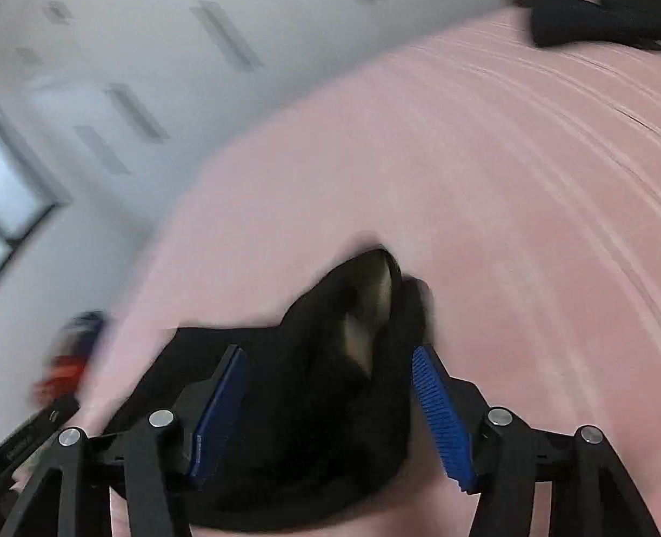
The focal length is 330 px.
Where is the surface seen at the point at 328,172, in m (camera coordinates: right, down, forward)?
(-0.003, -0.165, 0.564)

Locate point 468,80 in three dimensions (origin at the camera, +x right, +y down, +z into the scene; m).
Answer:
(0.278, -0.378, 0.561)

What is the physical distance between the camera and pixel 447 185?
0.375 m

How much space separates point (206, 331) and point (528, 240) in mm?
382

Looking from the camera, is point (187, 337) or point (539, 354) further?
point (187, 337)

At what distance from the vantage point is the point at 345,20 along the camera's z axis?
1.431 meters

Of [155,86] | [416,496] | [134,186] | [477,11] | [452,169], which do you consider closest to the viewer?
[416,496]

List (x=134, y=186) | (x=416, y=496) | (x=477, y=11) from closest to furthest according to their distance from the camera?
1. (x=416, y=496)
2. (x=477, y=11)
3. (x=134, y=186)

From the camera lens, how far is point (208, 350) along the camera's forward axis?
1.251ft

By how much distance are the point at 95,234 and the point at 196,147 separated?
105.8 cm

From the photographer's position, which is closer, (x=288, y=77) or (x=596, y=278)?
(x=596, y=278)

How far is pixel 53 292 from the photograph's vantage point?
5.375 feet

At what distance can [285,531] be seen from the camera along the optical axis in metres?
0.197

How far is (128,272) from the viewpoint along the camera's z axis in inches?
90.47

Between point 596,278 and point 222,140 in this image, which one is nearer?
point 596,278

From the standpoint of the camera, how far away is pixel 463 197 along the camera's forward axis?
0.347 metres

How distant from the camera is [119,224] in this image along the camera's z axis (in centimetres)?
227.8

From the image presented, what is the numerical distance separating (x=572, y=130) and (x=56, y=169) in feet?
9.435

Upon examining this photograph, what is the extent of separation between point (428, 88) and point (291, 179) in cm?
35.6

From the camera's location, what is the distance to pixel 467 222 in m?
0.320

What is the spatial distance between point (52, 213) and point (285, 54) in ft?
6.230

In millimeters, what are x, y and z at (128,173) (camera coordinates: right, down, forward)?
(-1415, -666, 2003)

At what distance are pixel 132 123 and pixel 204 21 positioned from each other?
0.815 metres
